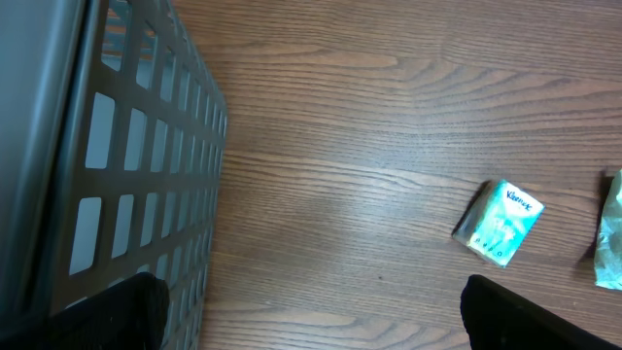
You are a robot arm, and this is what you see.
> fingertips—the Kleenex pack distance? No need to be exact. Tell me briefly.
Something like 28 centimeters.
